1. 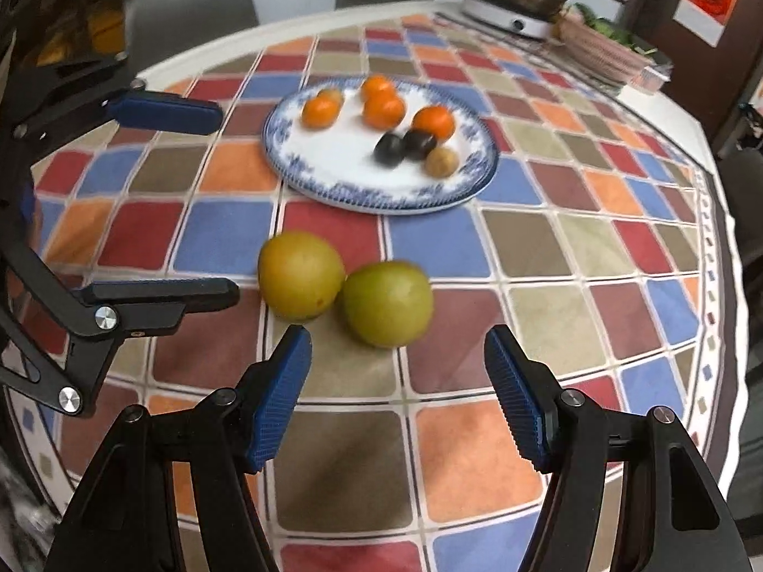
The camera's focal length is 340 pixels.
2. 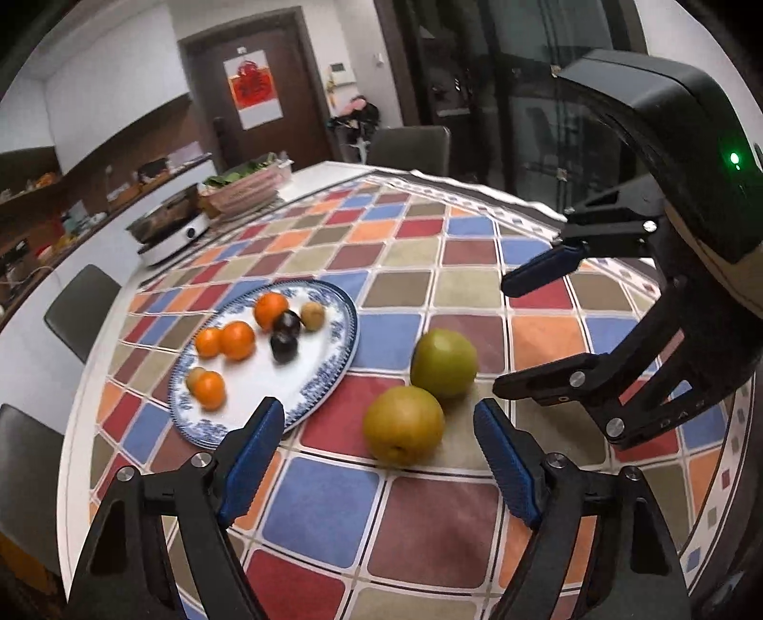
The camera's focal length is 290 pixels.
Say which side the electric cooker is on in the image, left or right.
Left
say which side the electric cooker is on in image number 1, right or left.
Right
